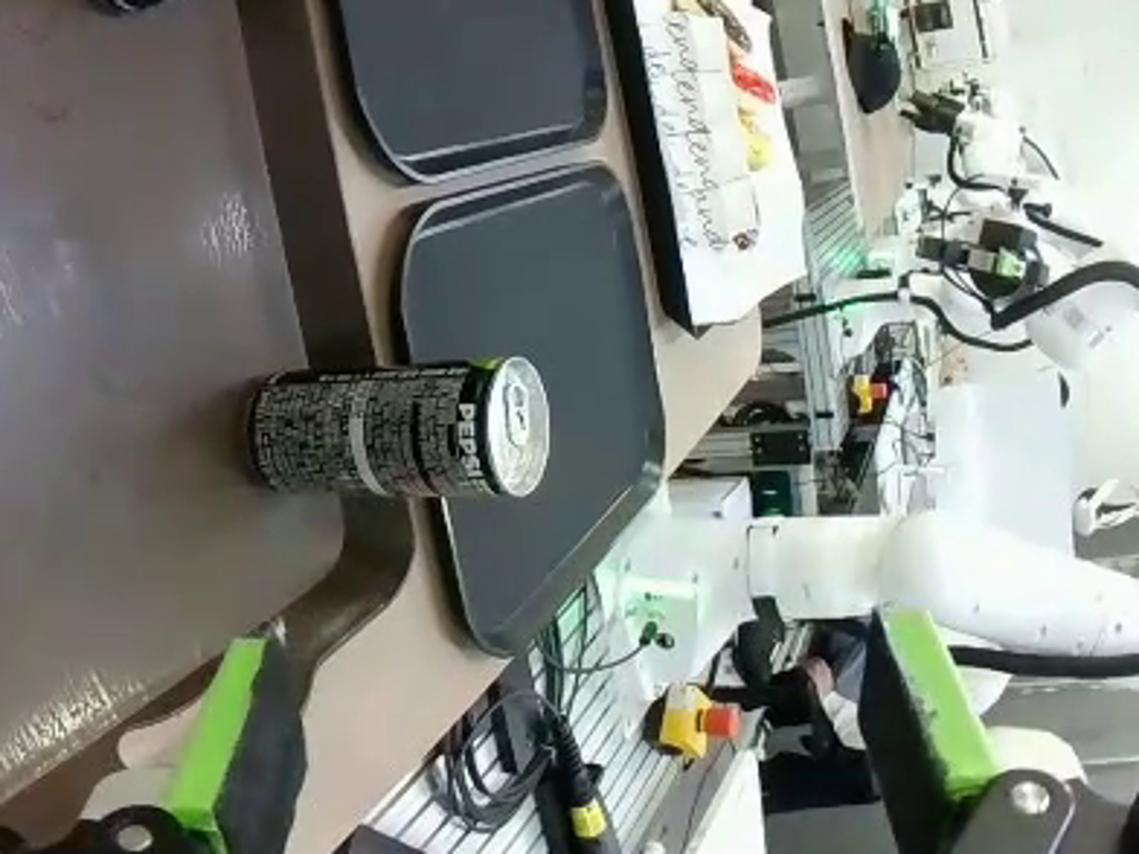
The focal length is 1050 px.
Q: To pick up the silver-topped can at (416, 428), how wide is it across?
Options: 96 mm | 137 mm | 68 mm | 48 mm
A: 48 mm
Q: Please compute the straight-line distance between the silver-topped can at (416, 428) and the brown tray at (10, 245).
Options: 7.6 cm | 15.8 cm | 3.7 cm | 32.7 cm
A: 15.8 cm
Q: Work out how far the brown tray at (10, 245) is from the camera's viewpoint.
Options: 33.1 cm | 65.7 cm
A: 33.1 cm
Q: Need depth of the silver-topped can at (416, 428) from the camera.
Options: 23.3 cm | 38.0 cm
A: 38.0 cm
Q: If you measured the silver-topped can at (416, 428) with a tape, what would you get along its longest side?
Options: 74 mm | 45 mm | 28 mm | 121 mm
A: 121 mm
